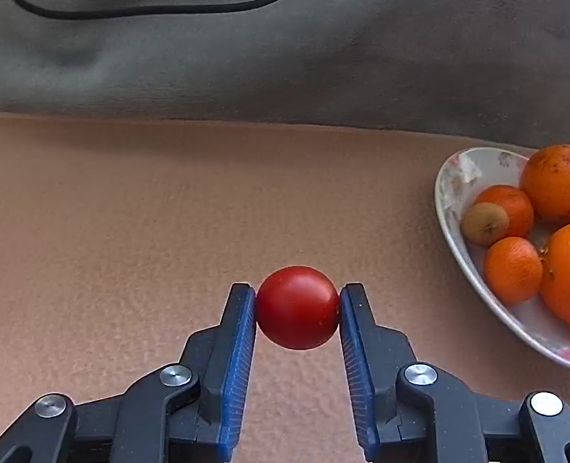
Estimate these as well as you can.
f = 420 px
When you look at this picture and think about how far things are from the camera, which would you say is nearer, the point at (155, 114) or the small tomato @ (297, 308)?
small tomato @ (297, 308)
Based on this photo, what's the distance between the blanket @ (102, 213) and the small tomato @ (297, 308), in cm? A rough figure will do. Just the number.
12
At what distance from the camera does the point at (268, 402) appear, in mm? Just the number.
157
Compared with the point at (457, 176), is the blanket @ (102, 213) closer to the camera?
Yep.
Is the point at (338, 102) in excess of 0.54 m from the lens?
Nope.
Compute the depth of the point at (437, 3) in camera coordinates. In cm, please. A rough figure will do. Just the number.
19
